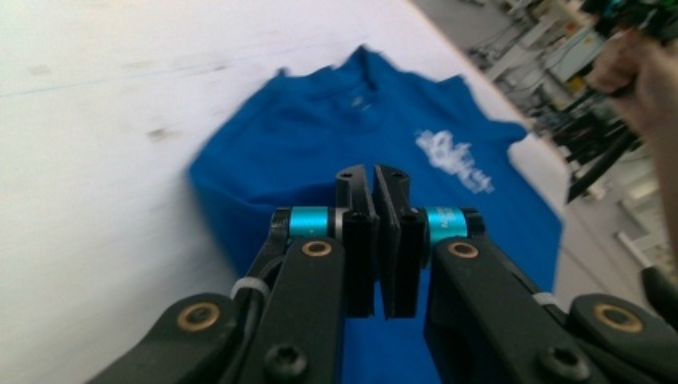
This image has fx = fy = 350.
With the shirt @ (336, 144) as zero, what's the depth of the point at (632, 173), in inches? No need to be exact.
117 inches.
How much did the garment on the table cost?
Can't tell from a photo.
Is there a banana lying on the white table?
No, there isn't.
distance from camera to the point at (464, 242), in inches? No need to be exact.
3 inches.
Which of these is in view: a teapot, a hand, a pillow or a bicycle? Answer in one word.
Hand
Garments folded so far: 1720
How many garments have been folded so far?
1720 garments
